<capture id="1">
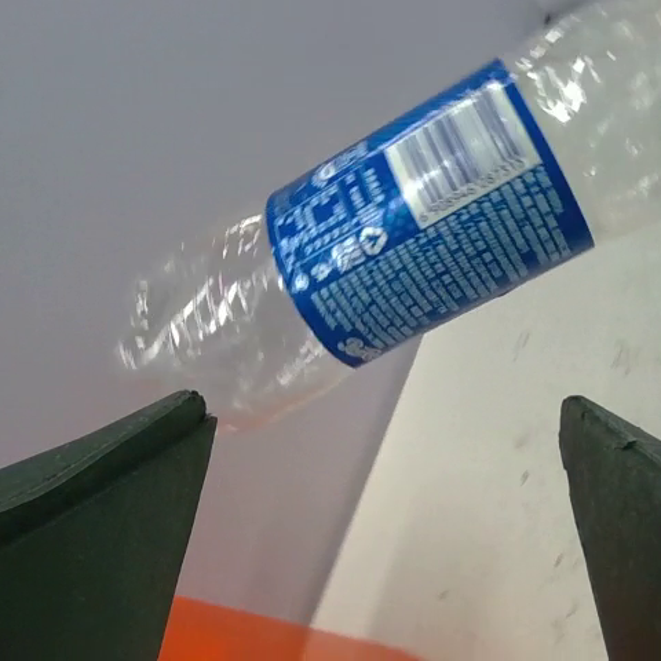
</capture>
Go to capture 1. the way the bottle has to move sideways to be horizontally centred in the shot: left.
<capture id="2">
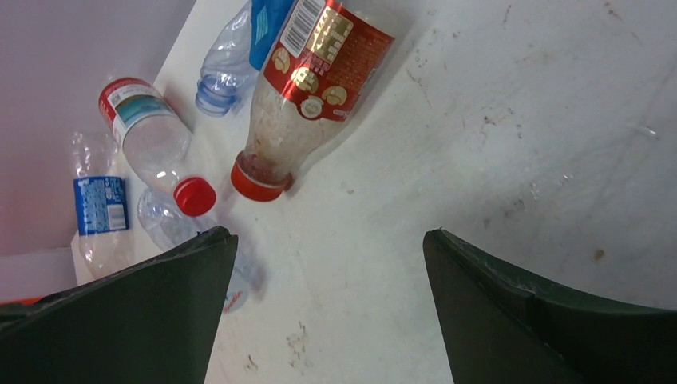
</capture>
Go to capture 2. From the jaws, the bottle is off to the left as seen in the photo.
